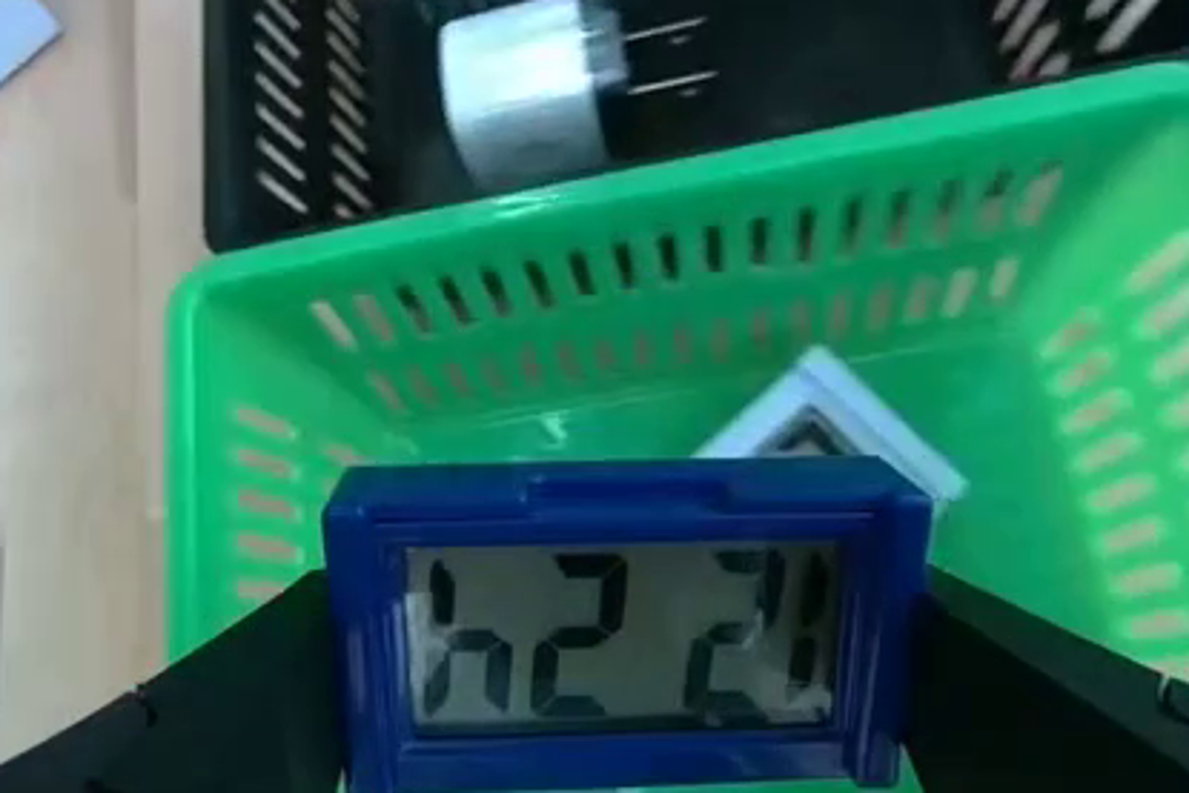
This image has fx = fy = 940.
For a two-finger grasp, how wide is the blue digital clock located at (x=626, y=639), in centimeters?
About 3.4 cm.
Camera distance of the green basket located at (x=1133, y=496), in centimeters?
About 14.5 cm.
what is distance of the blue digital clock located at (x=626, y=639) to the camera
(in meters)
About 0.096 m.
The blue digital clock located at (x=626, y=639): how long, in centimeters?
About 5.8 cm.
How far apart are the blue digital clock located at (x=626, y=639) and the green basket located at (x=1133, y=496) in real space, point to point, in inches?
About 3.8 in.
